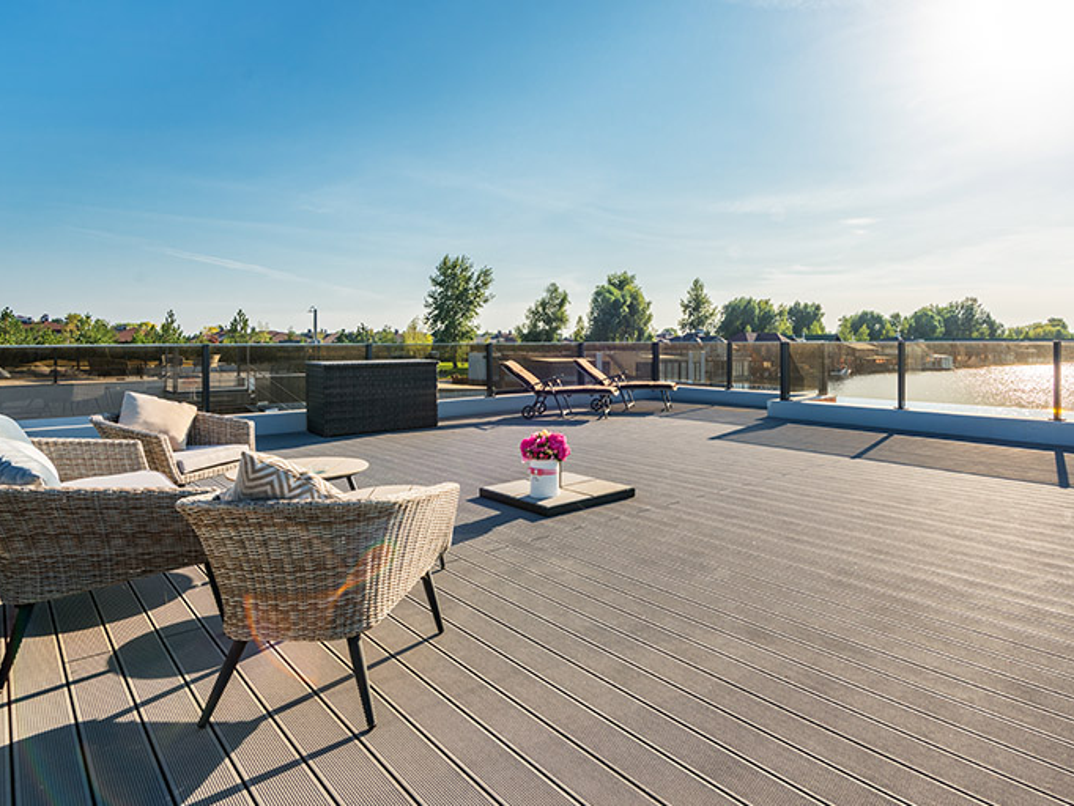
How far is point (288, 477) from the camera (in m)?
1.800
